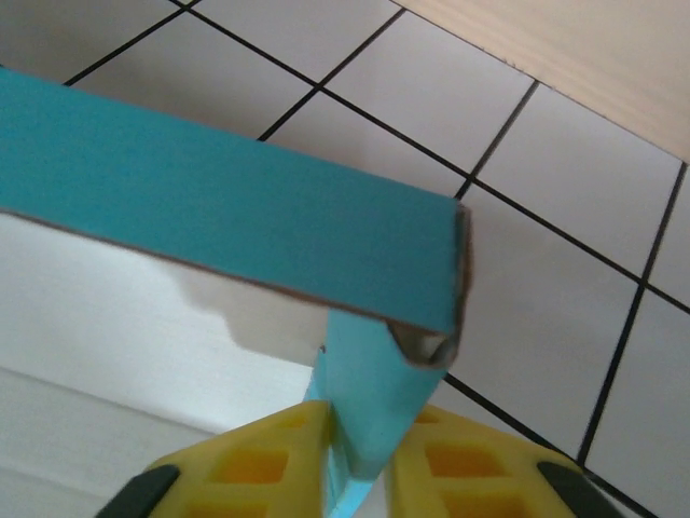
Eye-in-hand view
Q: Which of the surface at 603,344 and the surface at 375,137 is at the front, depth-wise?
[A] the surface at 603,344 [B] the surface at 375,137
A: A
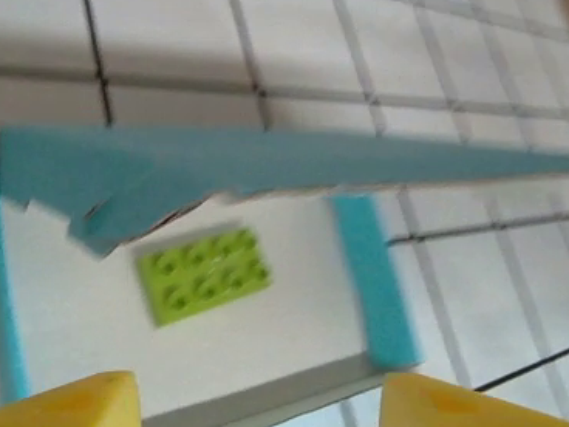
Q: Which of the surface at 228,426 and the surface at 8,367 is at the front, depth-wise?
[A] the surface at 8,367 [B] the surface at 228,426
A: A
